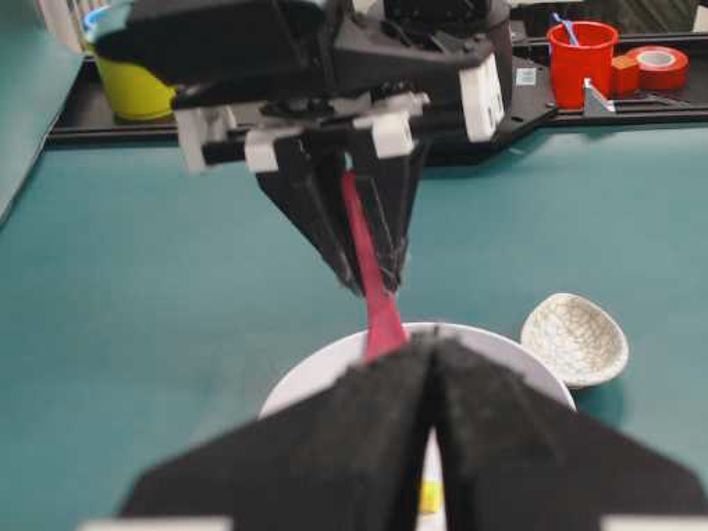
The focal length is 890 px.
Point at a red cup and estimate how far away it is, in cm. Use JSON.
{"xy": [580, 63], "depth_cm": 77.0}
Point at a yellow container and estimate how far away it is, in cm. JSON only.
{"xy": [132, 84], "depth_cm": 76.7}
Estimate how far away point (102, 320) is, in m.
0.569
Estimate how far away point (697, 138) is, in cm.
72.2
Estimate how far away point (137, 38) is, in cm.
26.0
